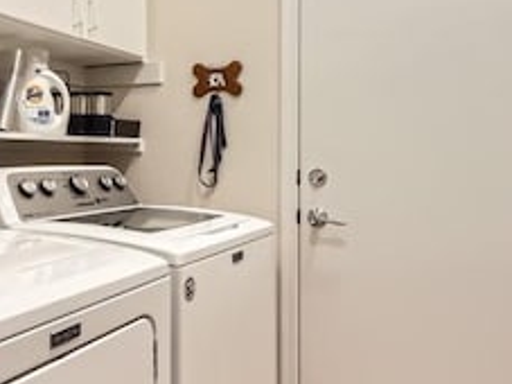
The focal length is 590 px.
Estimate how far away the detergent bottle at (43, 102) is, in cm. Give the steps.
Endpoints: (43, 63), (43, 135)
True size: about 23.7 cm
Size in the image = 135 - 63 = 72 px
Distance from the camera = focal length * true size / size in the image = 590 * 23.7 / 72 = 194.2 cm
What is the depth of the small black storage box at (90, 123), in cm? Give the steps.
Endpoints: (67, 124), (113, 126)
True size: about 17.9 cm
Size in the image = sqrt((113 - 67)^2 + (126 - 124)^2) = 46 px
Distance from the camera = focal length * true size / size in the image = 590 * 17.9 / 46 = 229.6 cm
